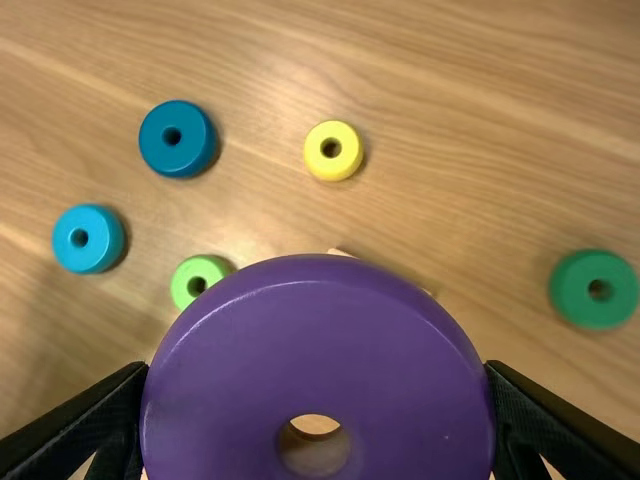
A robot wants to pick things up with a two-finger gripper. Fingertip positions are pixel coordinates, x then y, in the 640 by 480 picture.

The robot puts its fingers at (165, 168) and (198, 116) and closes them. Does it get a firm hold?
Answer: No

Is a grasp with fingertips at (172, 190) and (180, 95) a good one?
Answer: Yes

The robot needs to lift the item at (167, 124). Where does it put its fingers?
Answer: [[155, 185], [208, 99]]

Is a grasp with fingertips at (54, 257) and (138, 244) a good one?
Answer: Yes

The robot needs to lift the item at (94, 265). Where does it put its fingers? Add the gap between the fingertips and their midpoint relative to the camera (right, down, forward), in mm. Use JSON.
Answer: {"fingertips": [[90, 285], [99, 194]], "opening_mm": 83, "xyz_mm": [-197, -2, 348]}

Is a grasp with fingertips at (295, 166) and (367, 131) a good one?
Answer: Yes

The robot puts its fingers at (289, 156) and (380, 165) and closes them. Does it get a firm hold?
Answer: Yes

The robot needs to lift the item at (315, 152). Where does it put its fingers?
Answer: [[294, 170], [374, 140]]

